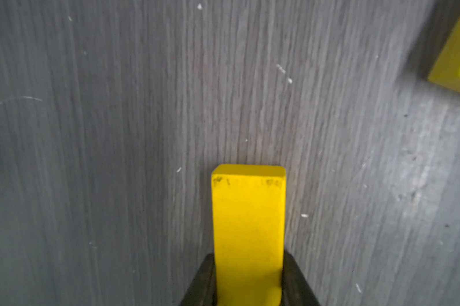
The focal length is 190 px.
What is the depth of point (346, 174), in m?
0.08
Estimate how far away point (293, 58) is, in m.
0.07
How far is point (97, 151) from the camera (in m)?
0.10
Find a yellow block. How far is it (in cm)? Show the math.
Position in the image: (247, 187)
Edge pixels: (214, 250), (283, 250)
Apparent span = 283 - 214 = 69 px
Physical span ≈ 2.7 cm
Depth = focal length · physical span / apparent span = 190 · 2.7 / 69 = 7.4 cm
